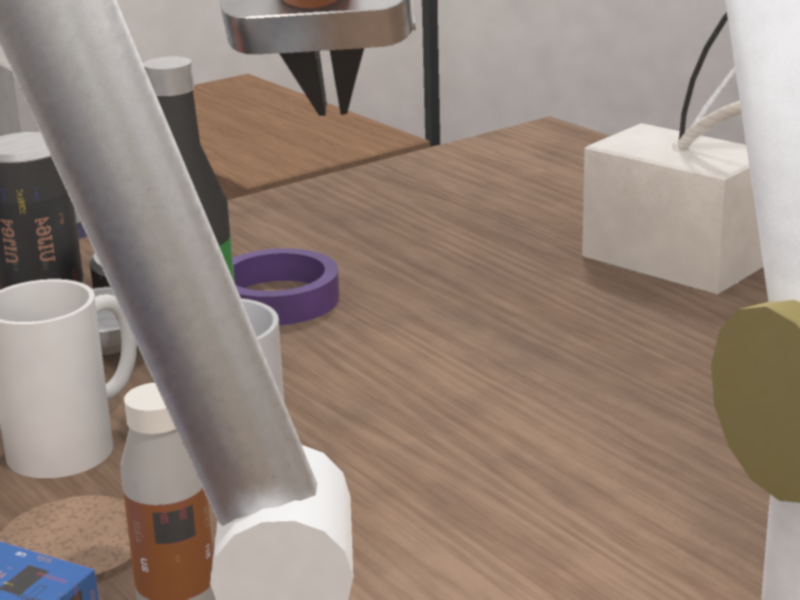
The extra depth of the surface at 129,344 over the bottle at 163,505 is 22 cm.
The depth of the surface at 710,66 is 381 cm.
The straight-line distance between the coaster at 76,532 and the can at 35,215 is 36 cm.
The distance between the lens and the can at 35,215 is 111 cm.
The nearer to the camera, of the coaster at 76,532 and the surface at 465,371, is the coaster at 76,532.
